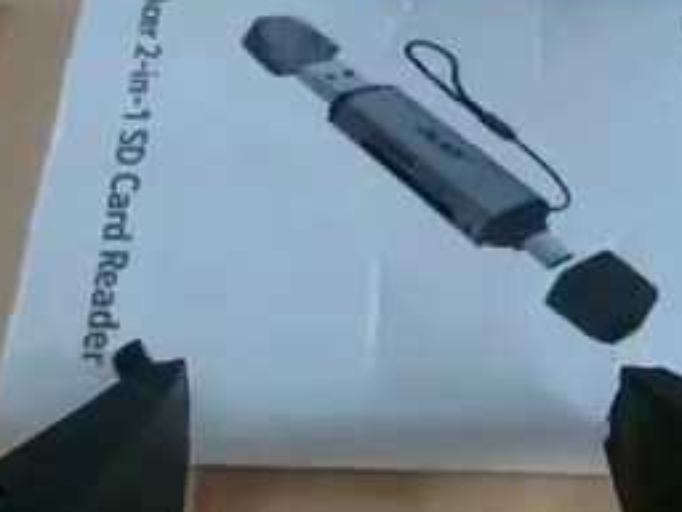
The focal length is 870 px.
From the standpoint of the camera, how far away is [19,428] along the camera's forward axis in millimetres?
111

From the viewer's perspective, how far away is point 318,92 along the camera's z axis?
5.48 inches

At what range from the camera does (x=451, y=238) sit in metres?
0.125

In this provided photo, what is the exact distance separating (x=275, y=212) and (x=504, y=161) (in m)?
0.036

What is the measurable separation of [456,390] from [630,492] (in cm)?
2.5

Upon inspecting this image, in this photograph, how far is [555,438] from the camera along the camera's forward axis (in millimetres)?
112

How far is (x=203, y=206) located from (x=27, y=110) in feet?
0.152

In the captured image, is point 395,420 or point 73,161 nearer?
point 395,420

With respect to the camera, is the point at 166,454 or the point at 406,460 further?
the point at 406,460

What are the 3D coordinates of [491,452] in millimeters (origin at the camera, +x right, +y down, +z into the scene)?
(19, 25, 112)

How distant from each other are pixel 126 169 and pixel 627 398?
7.8 centimetres

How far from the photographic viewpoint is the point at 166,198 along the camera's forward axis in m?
0.127

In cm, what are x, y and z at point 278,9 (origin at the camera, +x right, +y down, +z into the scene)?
(-1.1, -4.3, 14.9)

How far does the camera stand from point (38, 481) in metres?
0.071

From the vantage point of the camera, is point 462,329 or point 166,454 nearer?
point 166,454

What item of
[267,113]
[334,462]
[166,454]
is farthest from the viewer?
[267,113]

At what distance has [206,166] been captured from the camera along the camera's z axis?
13.1 centimetres

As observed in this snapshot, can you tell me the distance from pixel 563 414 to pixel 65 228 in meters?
0.074

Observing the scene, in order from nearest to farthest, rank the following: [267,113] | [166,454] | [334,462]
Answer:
[166,454] → [334,462] → [267,113]

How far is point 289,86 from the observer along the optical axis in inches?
5.50

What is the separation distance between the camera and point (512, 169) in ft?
0.434

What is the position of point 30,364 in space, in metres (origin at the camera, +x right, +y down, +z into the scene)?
(-0.041, 0.014, 0.114)
